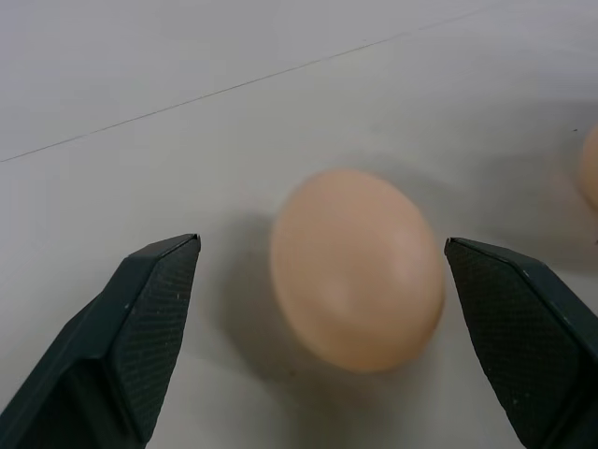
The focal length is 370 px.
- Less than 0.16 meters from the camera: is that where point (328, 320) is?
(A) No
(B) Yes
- B
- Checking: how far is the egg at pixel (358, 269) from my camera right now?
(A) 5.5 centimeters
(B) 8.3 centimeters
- B
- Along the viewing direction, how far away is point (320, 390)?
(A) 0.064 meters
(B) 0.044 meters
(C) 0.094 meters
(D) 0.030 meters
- C
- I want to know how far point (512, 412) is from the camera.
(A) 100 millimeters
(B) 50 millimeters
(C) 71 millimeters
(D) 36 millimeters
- C
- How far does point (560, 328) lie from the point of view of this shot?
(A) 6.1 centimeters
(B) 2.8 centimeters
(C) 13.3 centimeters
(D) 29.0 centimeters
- A
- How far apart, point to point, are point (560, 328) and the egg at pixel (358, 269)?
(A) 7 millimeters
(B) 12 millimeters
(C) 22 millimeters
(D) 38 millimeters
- D
